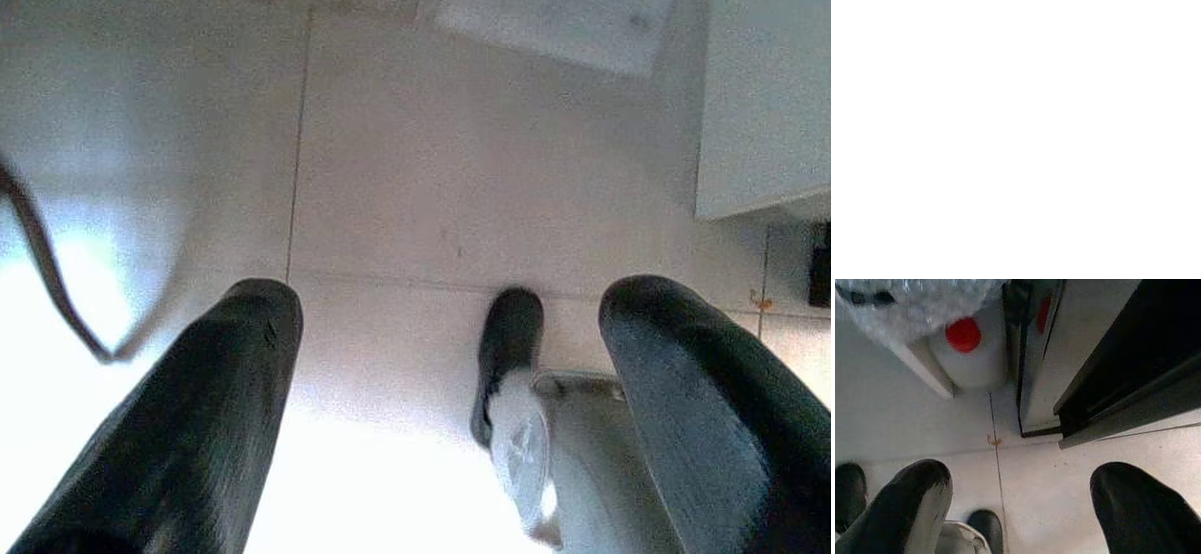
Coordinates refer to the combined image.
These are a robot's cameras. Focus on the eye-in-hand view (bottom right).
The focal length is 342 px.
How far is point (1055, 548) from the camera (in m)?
0.613
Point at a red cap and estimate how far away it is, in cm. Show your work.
Location: (971, 348)
Endpoints: (948, 344), (979, 328)
Apparent size = √((979 − 948)² + (344 − 328)²) = 35 px
True size ≈ 4.1 cm
Depth = focal length × true size / apparent size = 342 × 4.1 / 35 = 40.1 cm
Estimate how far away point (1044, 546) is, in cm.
61.5
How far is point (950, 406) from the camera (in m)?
0.640
